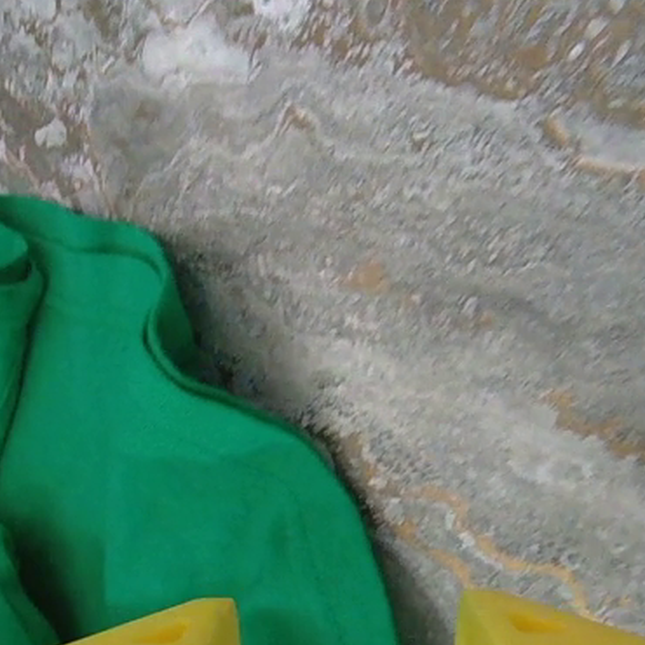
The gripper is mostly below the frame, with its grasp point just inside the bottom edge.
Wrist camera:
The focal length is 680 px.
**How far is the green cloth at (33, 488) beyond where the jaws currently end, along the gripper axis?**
10.8 centimetres

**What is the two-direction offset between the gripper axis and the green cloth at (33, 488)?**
Left 9.7 centimetres, then down 5.3 centimetres

